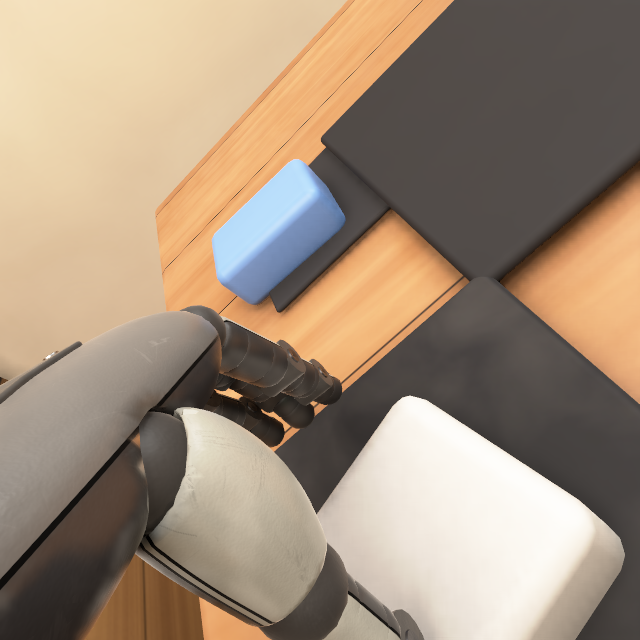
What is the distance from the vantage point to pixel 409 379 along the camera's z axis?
0.679 ft

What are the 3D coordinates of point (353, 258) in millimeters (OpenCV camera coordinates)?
(21, -38, 298)

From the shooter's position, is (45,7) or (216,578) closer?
(216,578)

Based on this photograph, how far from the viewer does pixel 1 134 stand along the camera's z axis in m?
0.635

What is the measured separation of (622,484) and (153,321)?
136mm

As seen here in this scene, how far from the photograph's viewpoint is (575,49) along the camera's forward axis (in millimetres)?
244

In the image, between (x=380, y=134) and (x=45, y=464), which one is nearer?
(x=45, y=464)

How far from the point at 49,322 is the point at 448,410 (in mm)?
794

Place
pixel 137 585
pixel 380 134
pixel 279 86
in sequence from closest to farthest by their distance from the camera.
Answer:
pixel 380 134
pixel 279 86
pixel 137 585

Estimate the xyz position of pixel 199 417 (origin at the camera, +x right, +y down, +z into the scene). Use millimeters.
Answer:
(-20, 16, 79)

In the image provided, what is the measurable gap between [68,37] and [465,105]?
0.555 meters

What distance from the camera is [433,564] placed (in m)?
0.126

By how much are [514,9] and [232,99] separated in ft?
1.593

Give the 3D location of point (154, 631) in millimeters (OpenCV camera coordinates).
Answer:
(-246, 462, 721)

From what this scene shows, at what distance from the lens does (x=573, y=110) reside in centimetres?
22.4

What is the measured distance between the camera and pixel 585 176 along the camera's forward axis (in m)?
0.201

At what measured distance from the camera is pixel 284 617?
0.082 meters

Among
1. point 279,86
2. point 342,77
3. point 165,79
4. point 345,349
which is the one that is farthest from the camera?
point 165,79

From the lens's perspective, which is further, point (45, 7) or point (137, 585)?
point (137, 585)

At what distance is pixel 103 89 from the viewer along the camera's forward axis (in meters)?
0.641

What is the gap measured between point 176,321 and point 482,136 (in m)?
0.216

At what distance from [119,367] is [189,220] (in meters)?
0.461

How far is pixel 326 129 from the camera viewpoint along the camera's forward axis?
413 mm
